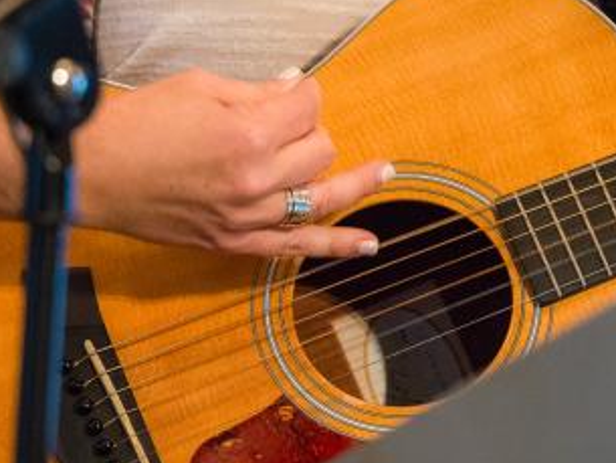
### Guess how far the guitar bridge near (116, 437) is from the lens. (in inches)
34 inches

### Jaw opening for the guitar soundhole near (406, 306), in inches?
4 inches

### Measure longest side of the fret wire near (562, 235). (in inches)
2 inches

